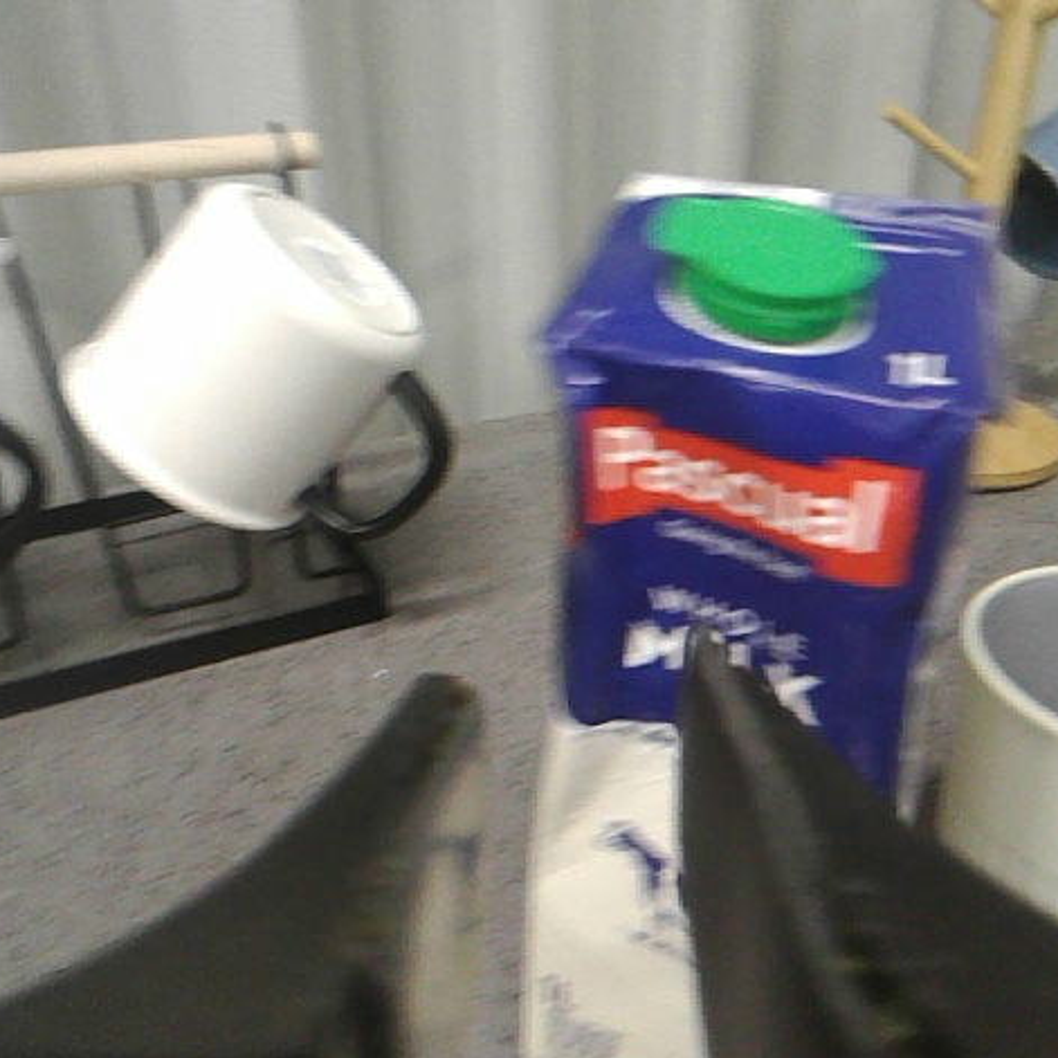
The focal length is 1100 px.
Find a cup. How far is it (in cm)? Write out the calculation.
Position in the image: (239, 369)
Opposite edges: (139, 275), (424, 502)
Apparent size = sqrt((424 - 139)^2 + (502 - 275)^2) = 364 px
Physical size ≈ 11.9 cm
Distance = focal length * physical size / apparent size = 1100 * 11.9 / 364 = 36.0 cm
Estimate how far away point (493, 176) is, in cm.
56.2
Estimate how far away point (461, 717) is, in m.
0.110
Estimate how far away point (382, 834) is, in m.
0.089
